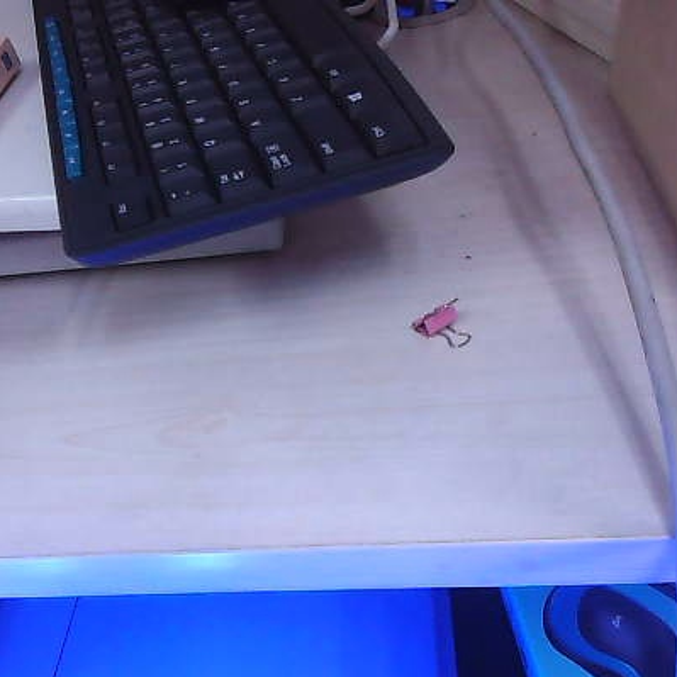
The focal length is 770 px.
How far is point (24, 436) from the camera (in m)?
0.31
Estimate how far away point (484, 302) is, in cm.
32.1
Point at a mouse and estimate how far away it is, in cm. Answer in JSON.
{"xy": [604, 632], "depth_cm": 49.1}
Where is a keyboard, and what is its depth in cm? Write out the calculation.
Location: (204, 119)
Endpoints: (50, 135), (412, 87)
Apparent size = √((412 - 50)² + (135 - 87)²) = 365 px
Physical size ≈ 15.1 cm
Depth = focal length × physical size / apparent size = 770 × 15.1 / 365 = 31.9 cm
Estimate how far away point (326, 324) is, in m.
0.33
